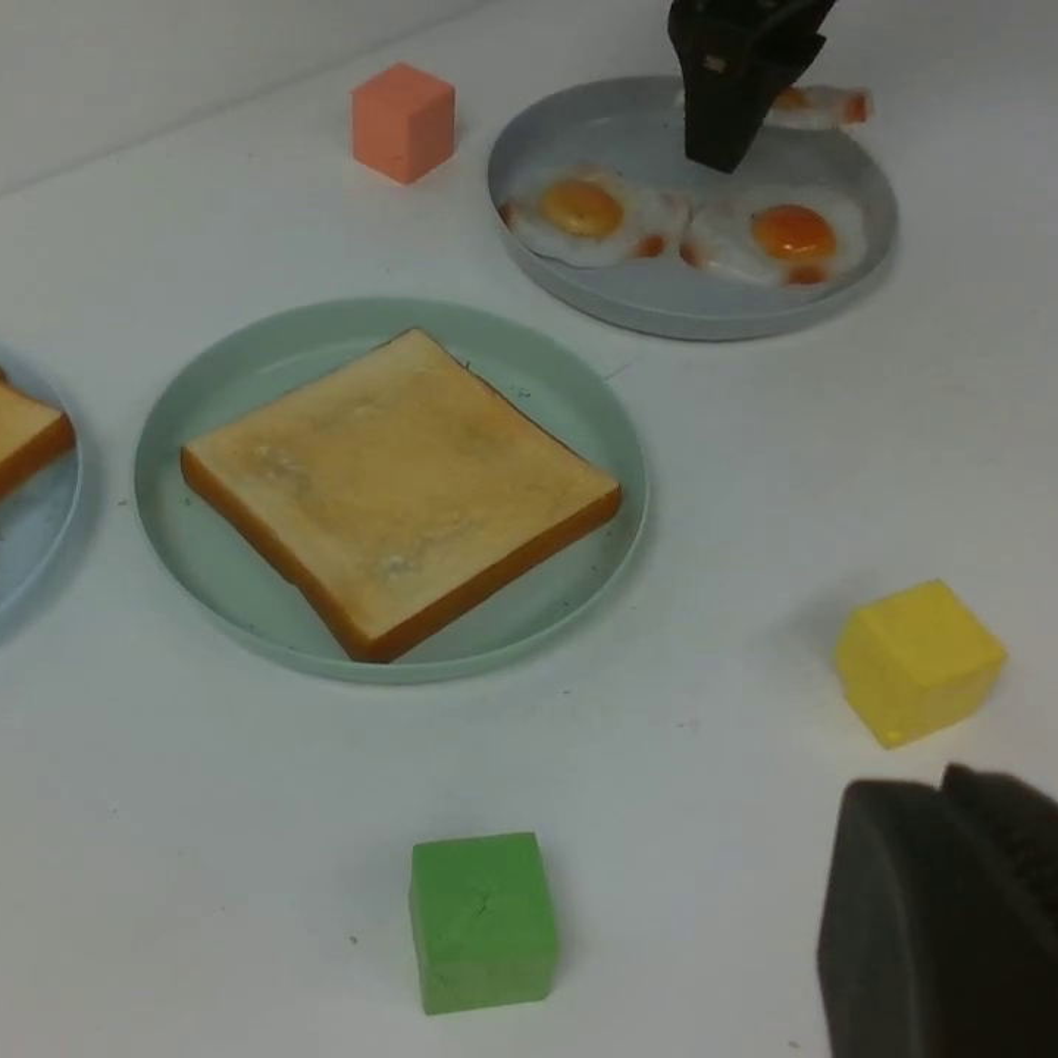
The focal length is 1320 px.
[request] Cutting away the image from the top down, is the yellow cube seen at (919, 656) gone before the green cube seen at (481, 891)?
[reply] Yes.
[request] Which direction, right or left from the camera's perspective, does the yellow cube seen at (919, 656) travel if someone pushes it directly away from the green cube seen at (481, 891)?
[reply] Right.
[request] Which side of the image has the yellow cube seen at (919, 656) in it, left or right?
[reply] Right.
